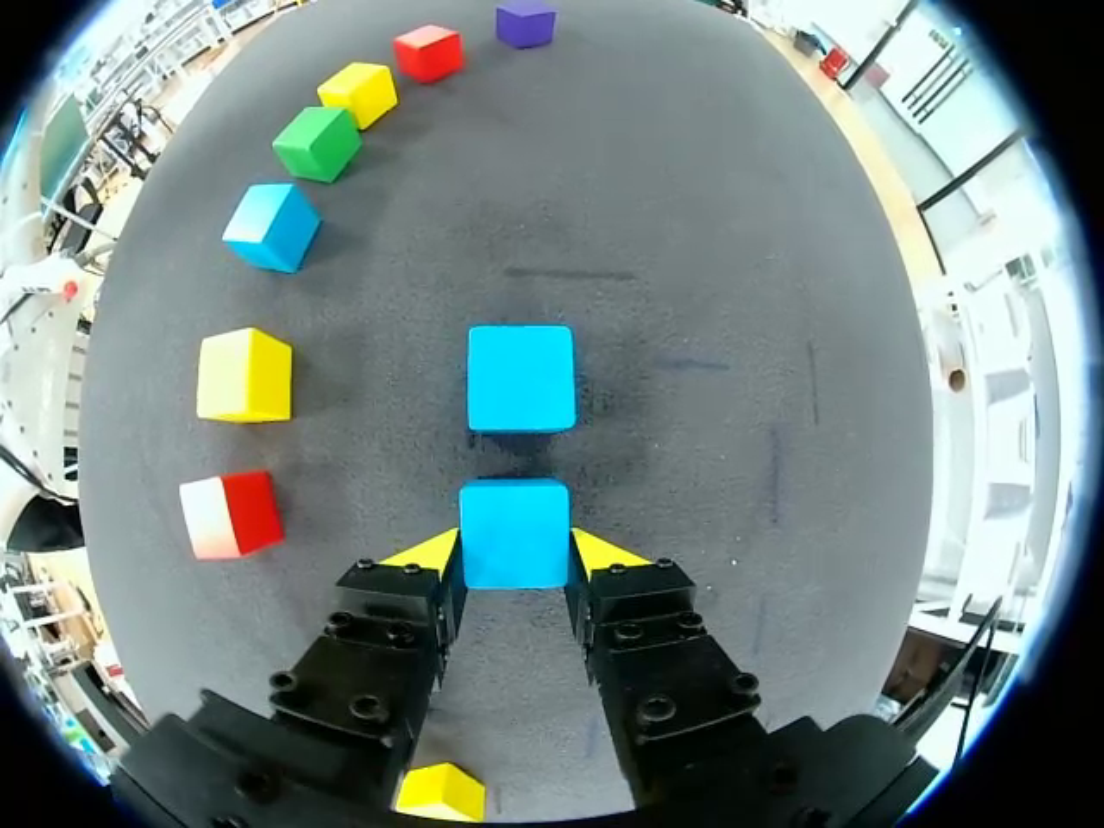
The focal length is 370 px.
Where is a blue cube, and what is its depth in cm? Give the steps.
Pixel: (514, 533)
Opposite edges: (461, 533), (570, 533)
Apparent size = 570 - 461 = 109 px
Actual size ≈ 2.8 cm
Distance = focal length * actual size / apparent size = 370 * 2.8 / 109 = 9.5 cm
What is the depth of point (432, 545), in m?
0.086
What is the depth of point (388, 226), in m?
0.136
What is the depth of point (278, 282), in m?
0.131
